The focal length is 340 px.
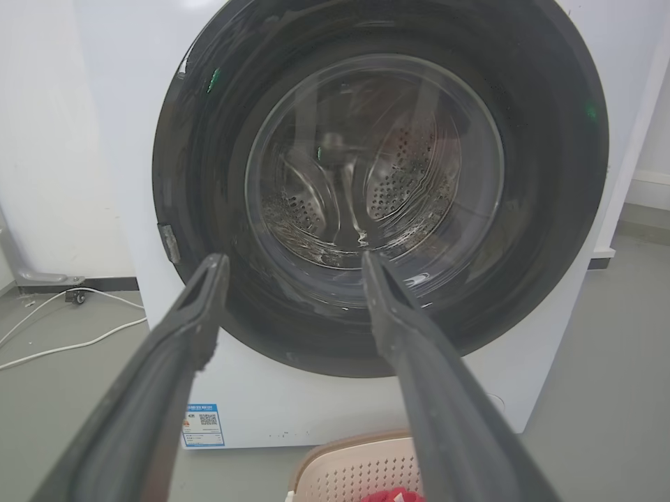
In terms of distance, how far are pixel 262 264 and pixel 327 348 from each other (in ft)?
0.468

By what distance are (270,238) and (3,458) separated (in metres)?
0.691

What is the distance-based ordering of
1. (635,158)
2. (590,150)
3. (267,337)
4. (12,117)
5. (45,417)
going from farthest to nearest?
(635,158)
(12,117)
(45,417)
(267,337)
(590,150)

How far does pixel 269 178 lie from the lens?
42.0 cm

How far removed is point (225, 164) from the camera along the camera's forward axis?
1.209ft

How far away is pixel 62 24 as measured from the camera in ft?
2.373

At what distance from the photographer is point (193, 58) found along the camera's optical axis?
1.001 feet

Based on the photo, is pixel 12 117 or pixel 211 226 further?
pixel 12 117

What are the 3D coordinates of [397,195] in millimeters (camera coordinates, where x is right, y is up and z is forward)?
(82, 75, 473)

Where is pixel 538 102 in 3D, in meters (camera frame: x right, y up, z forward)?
(0.202, 0.149, 0.352)

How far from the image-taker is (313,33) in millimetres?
313

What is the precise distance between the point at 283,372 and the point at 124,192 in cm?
33.4

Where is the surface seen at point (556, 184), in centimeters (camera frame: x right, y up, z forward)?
(23.9, 7.3, 38.9)

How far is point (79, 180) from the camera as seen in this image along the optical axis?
0.900m

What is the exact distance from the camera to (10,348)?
83.2cm

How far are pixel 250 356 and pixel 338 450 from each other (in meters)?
0.179

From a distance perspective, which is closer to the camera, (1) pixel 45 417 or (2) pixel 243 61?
(2) pixel 243 61

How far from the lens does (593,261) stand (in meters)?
1.208

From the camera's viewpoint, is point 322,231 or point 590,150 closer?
point 590,150

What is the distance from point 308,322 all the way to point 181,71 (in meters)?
0.323

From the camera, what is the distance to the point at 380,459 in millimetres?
510

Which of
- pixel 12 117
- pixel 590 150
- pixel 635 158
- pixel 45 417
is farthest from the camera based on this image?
pixel 635 158

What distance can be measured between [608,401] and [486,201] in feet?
2.007
